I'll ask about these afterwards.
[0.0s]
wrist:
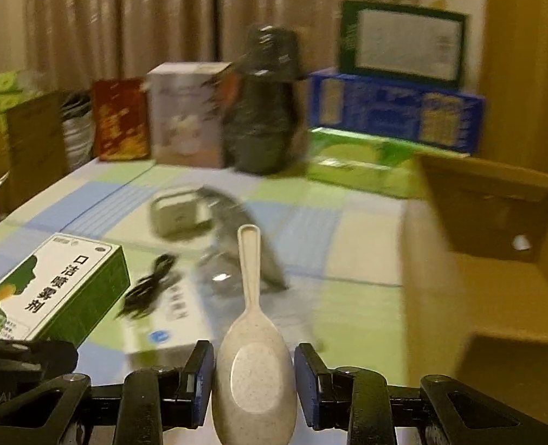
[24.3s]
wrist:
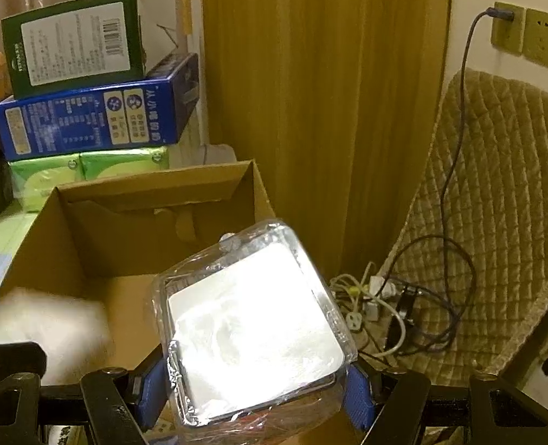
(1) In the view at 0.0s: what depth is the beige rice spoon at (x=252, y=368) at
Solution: approximately 0.12 m
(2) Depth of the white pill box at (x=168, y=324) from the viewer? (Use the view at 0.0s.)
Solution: approximately 0.32 m
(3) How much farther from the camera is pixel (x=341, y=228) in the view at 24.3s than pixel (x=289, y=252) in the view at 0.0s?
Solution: 0.45 m
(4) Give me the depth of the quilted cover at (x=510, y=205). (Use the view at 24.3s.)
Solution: approximately 0.56 m
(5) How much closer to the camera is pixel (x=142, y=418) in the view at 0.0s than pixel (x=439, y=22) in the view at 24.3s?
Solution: 0.64 m
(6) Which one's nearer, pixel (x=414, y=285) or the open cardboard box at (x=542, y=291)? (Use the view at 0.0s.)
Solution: pixel (x=414, y=285)
